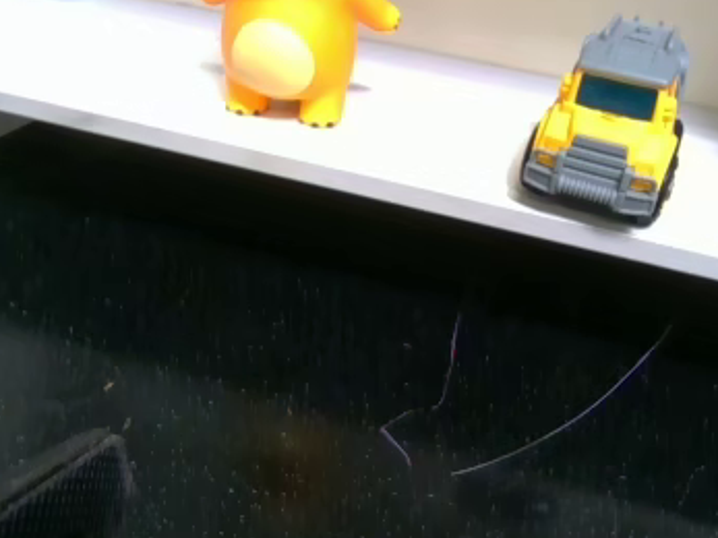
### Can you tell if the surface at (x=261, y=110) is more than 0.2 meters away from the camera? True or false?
True

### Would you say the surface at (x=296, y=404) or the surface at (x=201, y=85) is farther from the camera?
The more distant is the surface at (x=201, y=85).

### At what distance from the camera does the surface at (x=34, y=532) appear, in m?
It's about 0.083 meters away.

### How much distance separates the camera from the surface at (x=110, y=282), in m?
I'd say 0.377 meters.

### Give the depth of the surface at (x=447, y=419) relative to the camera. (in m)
Depth: 0.308 meters.

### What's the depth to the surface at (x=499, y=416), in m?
The surface at (x=499, y=416) sits about 0.311 meters away.

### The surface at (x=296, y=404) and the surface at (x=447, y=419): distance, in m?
I get 0.070 meters.

